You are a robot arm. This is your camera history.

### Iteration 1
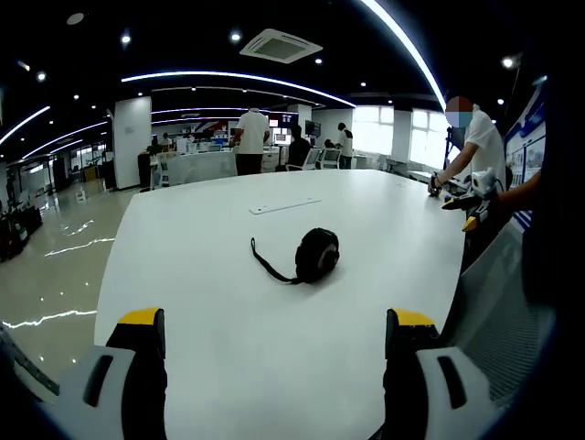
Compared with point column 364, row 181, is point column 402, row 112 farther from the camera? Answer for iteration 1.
yes

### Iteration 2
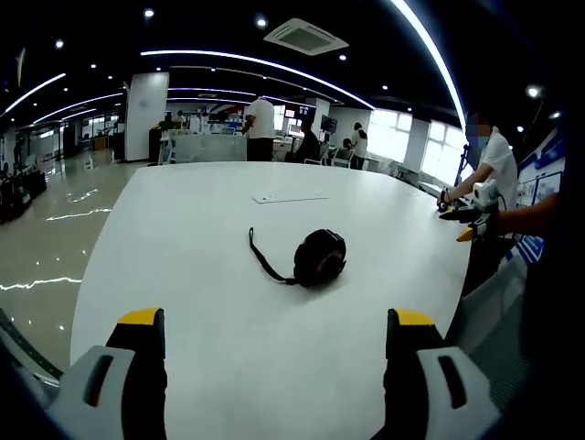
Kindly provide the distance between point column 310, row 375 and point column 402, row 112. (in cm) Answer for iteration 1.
666.7
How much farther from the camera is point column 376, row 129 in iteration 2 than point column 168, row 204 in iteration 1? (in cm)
489.2
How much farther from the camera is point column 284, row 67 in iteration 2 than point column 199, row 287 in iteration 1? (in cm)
315.2
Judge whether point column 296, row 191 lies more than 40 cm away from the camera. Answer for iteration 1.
yes
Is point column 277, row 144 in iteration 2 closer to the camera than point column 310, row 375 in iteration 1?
no
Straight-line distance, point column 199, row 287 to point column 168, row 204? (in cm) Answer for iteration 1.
54.1
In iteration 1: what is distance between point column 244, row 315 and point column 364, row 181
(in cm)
133.0
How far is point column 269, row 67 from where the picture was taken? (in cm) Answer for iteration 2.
399.5
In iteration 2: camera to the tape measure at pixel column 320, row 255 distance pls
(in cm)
27.7
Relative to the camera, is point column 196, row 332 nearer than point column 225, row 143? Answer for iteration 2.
yes
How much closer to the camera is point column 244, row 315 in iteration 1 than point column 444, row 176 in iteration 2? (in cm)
360.3
